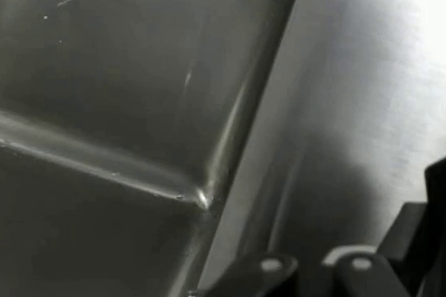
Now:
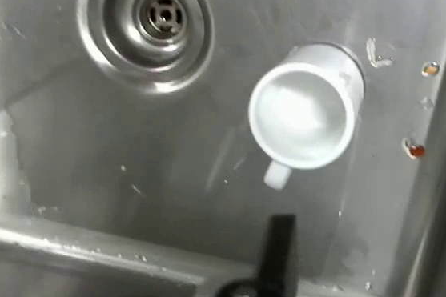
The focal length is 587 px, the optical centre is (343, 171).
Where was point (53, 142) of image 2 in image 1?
out of view
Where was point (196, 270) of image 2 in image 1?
out of view
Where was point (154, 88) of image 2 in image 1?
out of view
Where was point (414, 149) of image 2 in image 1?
out of view
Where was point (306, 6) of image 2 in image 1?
out of view
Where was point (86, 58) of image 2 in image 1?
out of view
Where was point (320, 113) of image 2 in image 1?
out of view
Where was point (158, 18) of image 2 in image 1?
out of view
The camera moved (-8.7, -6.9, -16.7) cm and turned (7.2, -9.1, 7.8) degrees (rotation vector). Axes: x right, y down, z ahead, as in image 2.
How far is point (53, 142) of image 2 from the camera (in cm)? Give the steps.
In image 1: out of view, so can't triangulate
Depth by eye ~ 60.1 cm
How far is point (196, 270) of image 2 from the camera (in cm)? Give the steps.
In image 1: out of view, so can't triangulate
Depth by eye ~ 63.3 cm
